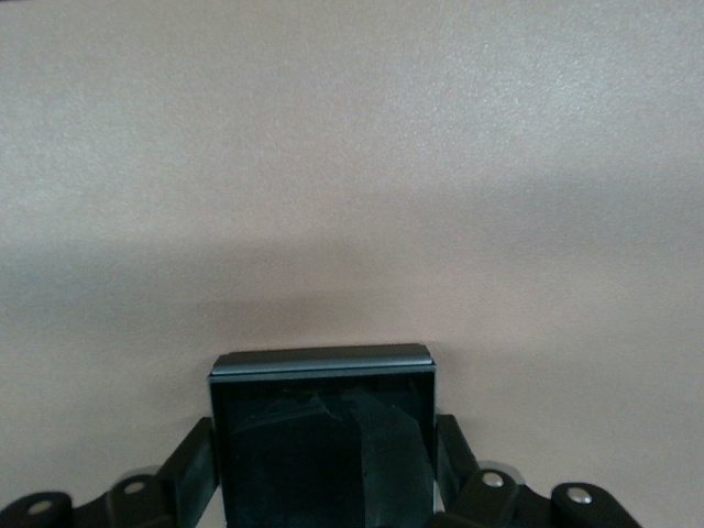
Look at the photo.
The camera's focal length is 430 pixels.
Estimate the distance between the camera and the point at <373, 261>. The point at <373, 261> appears at a camera distance of 14.1 centimetres.
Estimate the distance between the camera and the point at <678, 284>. The point at <678, 284> appears at a camera distance of 14.9 centimetres.
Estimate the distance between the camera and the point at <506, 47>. The point at <506, 47> appears at a camera distance of 13.1 centimetres.
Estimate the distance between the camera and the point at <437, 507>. The point at <437, 507> appears at a camera distance of 14.4 centimetres.
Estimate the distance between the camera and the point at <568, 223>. The point at <568, 223> appears at a camera distance of 14.3 centimetres.
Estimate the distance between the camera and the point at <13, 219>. The point at <13, 219> appears at a camera distance of 13.2 centimetres.
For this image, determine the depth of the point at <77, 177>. The point at <77, 177> lies at roughly 13.1 centimetres from the camera.
